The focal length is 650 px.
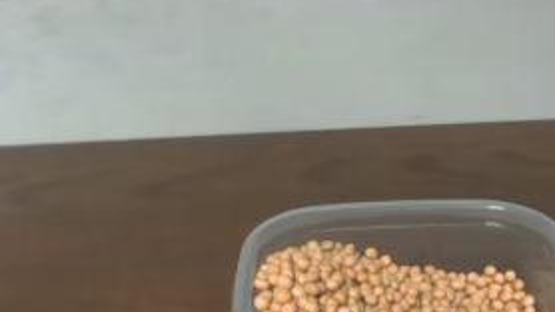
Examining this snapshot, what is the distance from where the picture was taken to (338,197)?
0.50 metres

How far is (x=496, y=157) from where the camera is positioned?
0.54 metres

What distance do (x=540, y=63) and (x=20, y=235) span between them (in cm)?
46.2

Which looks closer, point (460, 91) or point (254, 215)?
point (254, 215)

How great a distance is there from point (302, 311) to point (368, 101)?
1.176ft

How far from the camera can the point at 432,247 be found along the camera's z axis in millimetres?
337

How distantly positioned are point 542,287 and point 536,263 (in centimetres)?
1.3

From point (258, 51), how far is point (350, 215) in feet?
0.93

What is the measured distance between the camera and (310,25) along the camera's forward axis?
1.895 feet

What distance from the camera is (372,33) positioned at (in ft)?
1.90

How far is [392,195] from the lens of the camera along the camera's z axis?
0.49 meters

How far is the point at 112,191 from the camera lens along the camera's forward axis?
541 millimetres

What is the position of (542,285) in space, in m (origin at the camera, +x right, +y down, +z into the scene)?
(0.132, 0.064, 0.311)

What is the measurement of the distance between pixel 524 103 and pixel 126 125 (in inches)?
14.63

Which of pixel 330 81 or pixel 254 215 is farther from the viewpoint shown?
pixel 330 81

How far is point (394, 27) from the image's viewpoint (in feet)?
1.89

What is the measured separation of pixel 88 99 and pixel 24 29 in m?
0.08

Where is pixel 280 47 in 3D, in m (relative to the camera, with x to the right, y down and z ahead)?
(0.004, -0.094, 0.586)

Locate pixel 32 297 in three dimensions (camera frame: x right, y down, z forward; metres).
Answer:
(-0.156, 0.090, 0.414)

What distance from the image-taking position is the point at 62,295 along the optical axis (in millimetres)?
414
